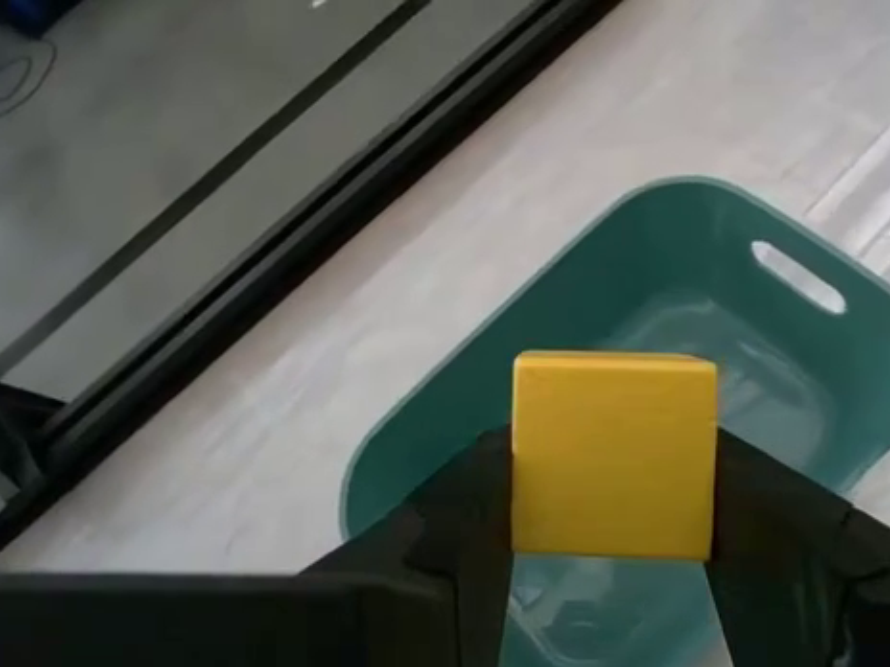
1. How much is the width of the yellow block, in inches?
Looks like 1.1 inches.
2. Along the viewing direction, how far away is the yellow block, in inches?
I'd say 3.5 inches.
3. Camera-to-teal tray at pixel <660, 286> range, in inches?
Roughly 9.1 inches.
